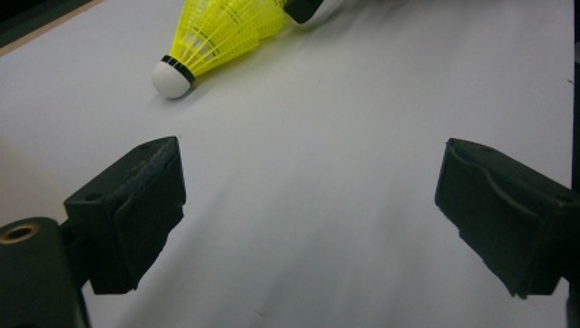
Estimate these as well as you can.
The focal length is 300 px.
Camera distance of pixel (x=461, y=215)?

It's about 81 mm away.

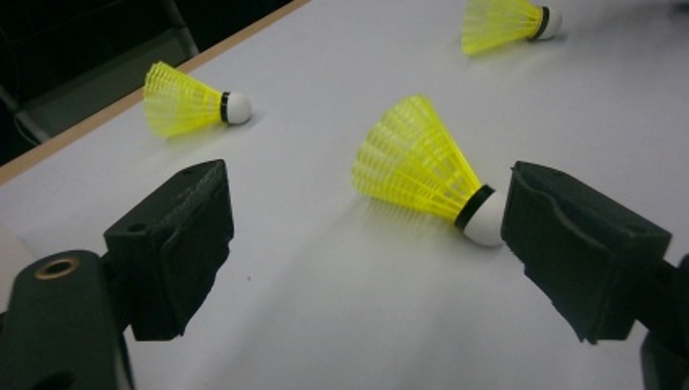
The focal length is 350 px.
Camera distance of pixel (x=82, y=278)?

It's about 62 mm away.

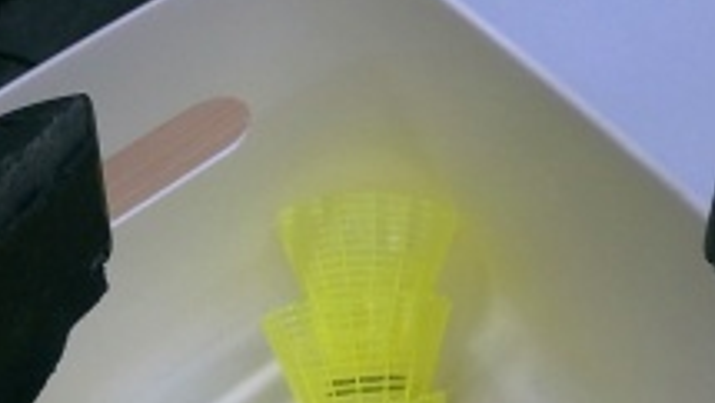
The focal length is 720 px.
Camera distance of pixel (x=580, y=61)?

It's about 327 mm away.

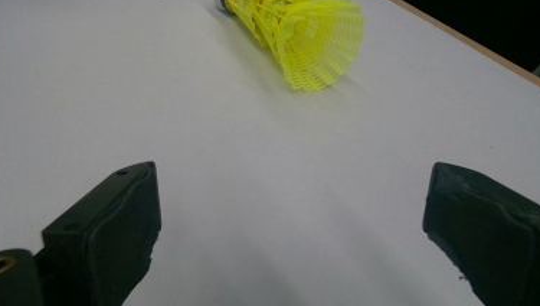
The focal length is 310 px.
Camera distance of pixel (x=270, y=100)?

It's about 212 mm away.

